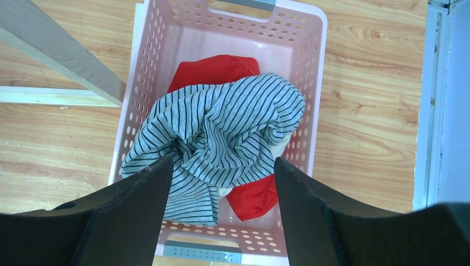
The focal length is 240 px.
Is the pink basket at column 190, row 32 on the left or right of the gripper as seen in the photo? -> left
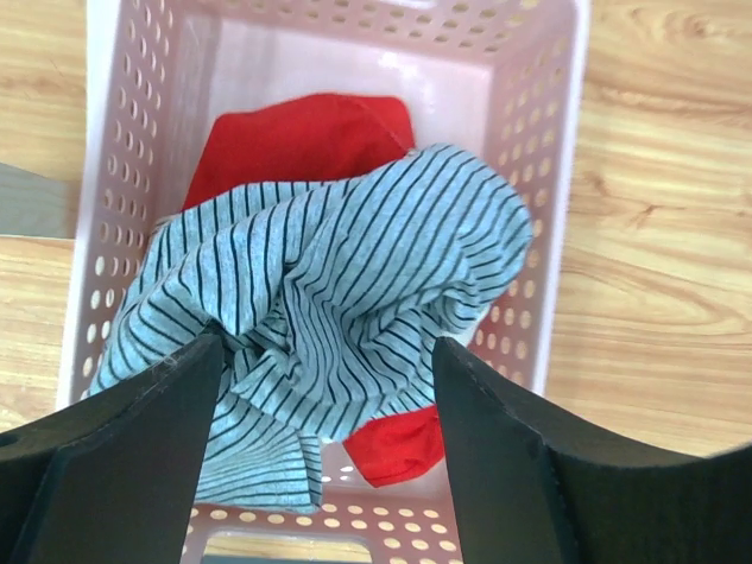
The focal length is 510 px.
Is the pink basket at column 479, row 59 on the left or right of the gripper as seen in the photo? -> right
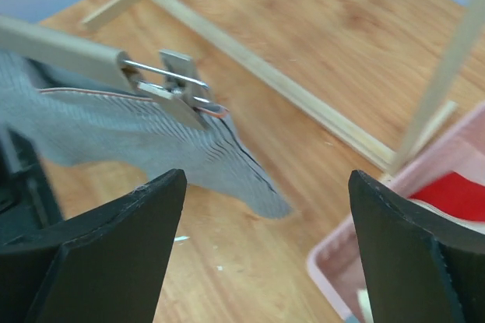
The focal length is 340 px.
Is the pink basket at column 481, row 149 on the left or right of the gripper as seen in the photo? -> right
